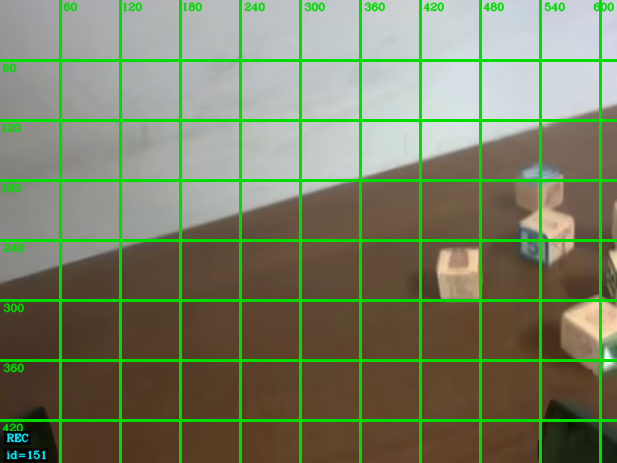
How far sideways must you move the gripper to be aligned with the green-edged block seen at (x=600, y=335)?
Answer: right: 0.181 meters
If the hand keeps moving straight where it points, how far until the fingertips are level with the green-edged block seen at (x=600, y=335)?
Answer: 0.174 meters
